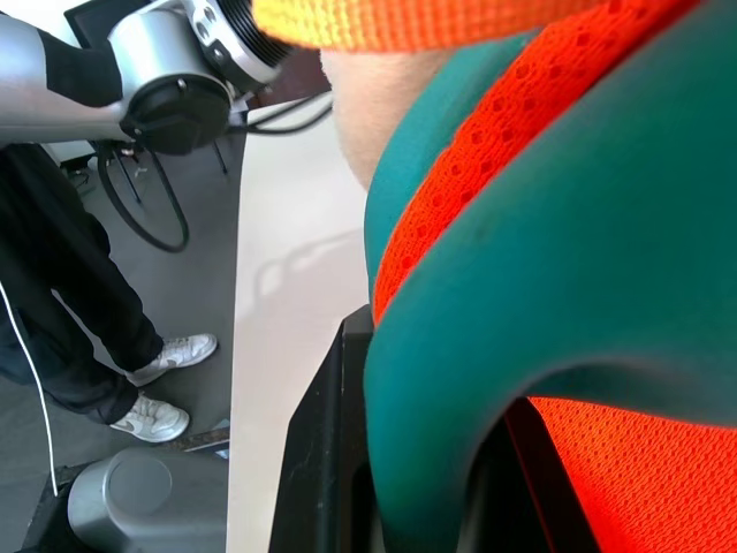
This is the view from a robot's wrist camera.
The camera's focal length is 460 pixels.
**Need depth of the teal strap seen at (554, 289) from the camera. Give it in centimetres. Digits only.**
5.0

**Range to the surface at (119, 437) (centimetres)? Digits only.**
104.1

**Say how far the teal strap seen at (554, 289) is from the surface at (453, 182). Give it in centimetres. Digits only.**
2.0

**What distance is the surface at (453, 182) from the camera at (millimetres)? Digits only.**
61

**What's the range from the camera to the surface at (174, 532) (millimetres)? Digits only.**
385

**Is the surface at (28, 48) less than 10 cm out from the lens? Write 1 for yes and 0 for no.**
0

